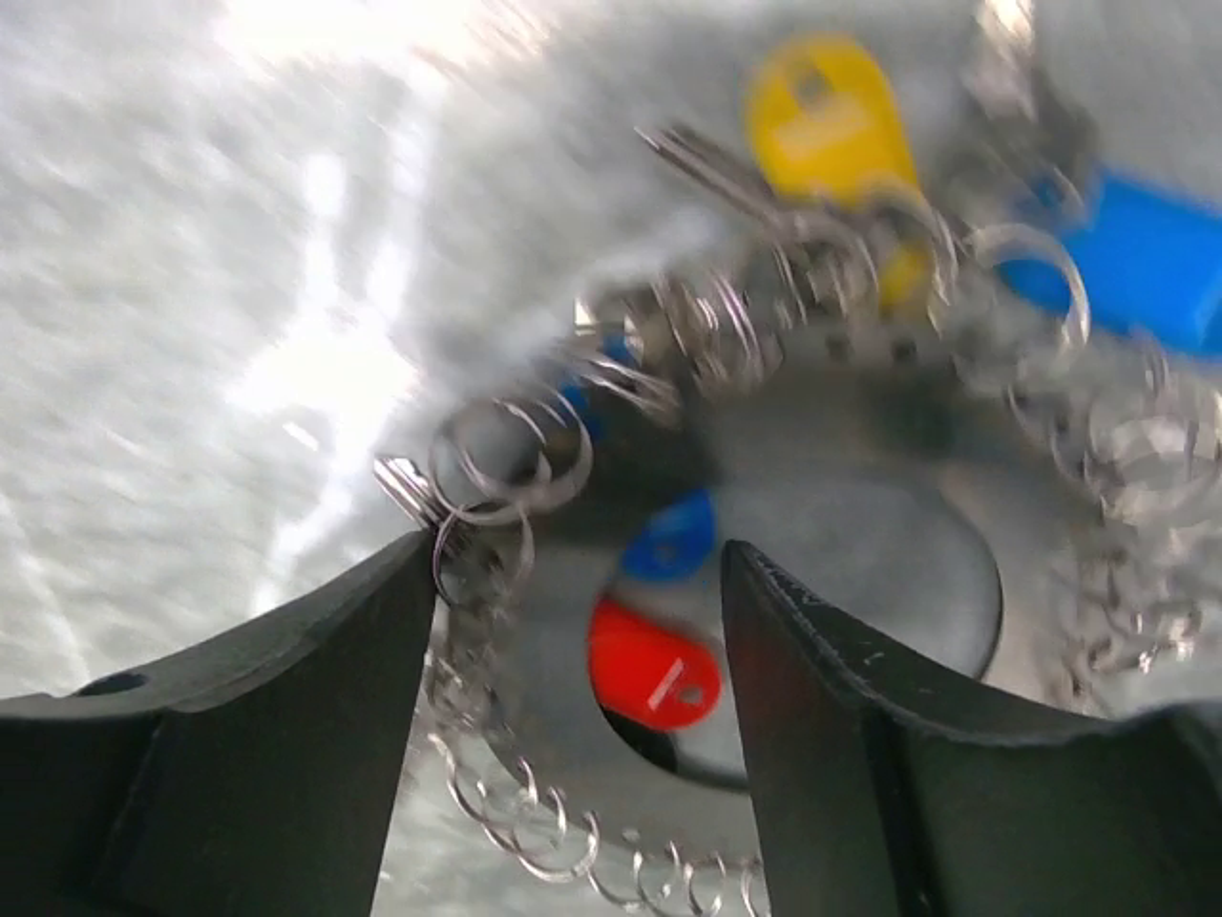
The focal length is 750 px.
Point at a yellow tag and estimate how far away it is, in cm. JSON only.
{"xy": [825, 128], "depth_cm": 11.7}
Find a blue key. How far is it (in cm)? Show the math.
Position in the image: (676, 543)
Endpoints: (639, 580), (712, 507)
Apparent size = sqrt((712 - 639)**2 + (580 - 507)**2) = 103 px
Physical size ~ 2.1 cm
Distance from the camera = focal length * physical size / apparent size = 750 * 2.1 / 103 = 15.3 cm
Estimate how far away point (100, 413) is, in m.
0.142
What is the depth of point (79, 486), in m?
0.149
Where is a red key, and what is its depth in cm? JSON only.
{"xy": [655, 677], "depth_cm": 16.0}
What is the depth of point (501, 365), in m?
0.136
